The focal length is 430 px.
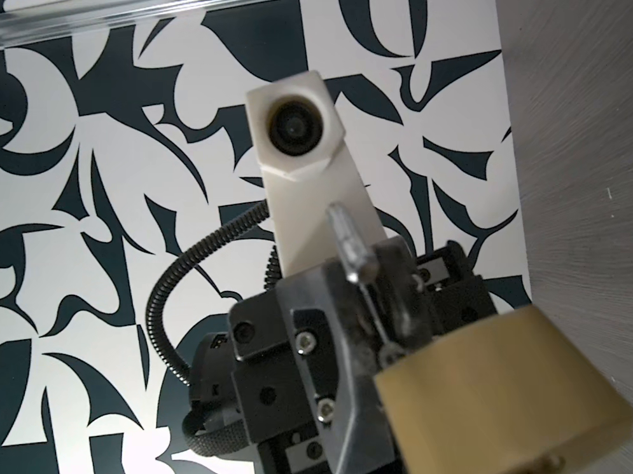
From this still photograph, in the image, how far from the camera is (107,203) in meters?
0.764

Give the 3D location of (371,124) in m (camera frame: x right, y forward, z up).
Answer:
(0.092, 0.697, 0.164)

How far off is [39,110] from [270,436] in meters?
0.819

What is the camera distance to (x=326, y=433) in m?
0.124

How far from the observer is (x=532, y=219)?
0.532 metres

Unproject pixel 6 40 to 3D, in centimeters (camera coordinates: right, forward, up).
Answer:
(-49.6, 80.7, 29.5)

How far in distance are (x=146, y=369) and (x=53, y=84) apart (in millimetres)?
467

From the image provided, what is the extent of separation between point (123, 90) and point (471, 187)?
0.584 meters

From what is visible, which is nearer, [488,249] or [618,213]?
[618,213]

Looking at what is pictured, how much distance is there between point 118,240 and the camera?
75.6cm

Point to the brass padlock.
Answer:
[500, 412]

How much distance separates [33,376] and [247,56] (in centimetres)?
61.1

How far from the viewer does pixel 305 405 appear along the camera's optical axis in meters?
0.153

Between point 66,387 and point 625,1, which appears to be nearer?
point 625,1

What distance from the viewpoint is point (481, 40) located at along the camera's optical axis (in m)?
0.671

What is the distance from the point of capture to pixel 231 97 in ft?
2.429

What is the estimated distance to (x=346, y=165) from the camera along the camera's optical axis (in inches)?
6.90

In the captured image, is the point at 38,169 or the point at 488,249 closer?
the point at 488,249
